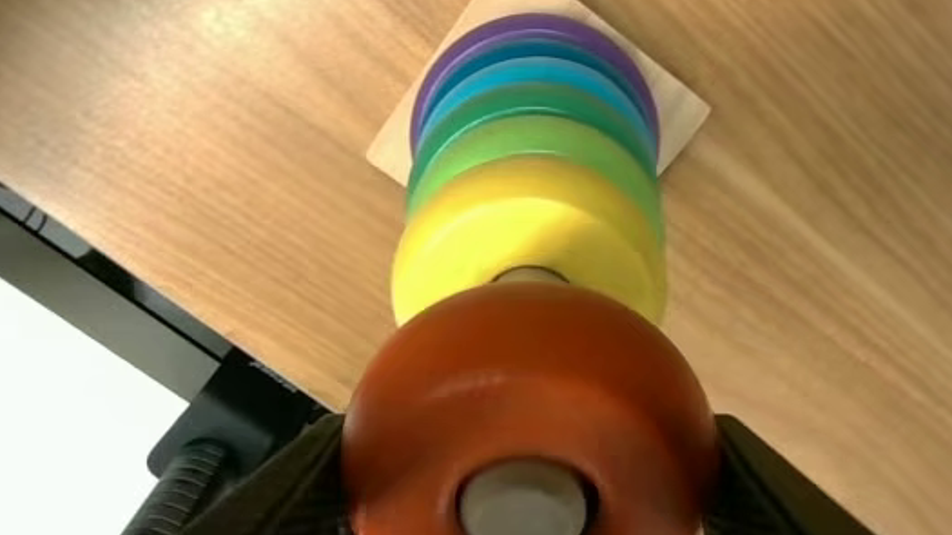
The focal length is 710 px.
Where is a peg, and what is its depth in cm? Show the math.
Pixel: (524, 512)
Endpoints: (459, 512), (586, 512)
Size in pixels = 586 - 459 = 127 px
Actual size ≈ 1.3 cm
Distance = focal length · actual size / size in pixels = 710 · 1.3 / 127 = 7.3 cm
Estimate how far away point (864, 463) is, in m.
0.30
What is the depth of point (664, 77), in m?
0.23
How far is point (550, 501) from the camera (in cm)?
7.3
